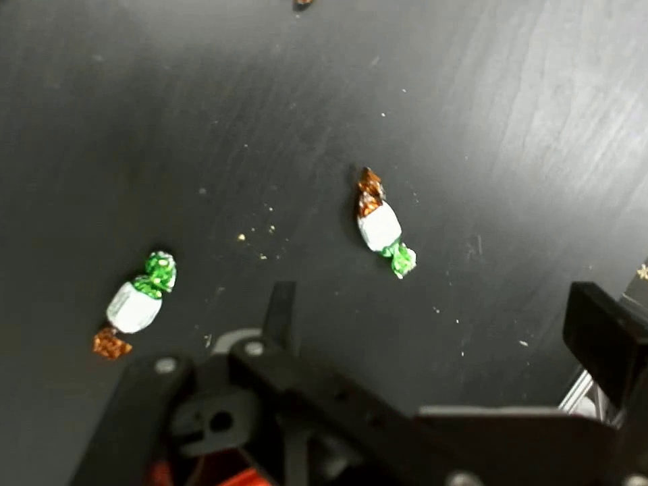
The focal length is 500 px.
Relative to the camera, the black desk at (509, 135) sits at a depth of 0.282 metres.
Comparing how far the spot at (327, 449) and the spot at (285, 177) are from the camera, the nearer is the spot at (327, 449).
The twist-wrapped candy at (379, 226) lies at roughly 0.268 metres from the camera.
Looking through the camera, the spot at (111, 61) is about 0.217 metres away.
